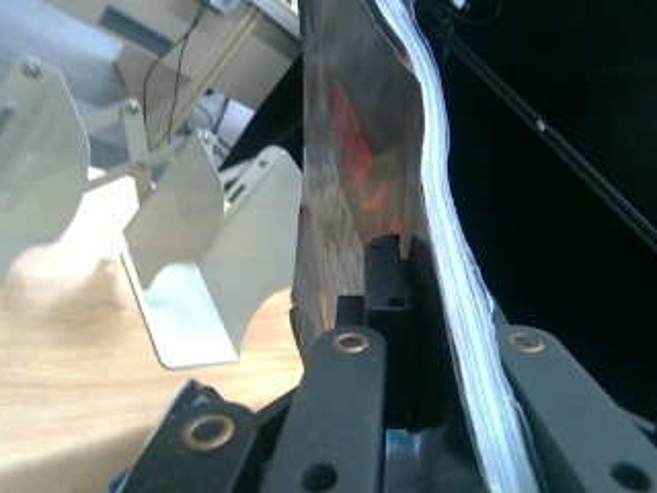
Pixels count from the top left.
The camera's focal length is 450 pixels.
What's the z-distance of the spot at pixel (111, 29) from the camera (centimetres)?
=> 142.2 centimetres
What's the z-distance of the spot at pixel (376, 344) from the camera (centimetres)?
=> 7.1 centimetres
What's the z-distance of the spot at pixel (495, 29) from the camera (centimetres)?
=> 136.5 centimetres
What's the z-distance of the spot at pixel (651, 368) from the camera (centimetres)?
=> 102.8 centimetres
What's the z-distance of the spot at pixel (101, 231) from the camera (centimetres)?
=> 45.4 centimetres
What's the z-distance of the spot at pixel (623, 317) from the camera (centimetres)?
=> 107.7 centimetres
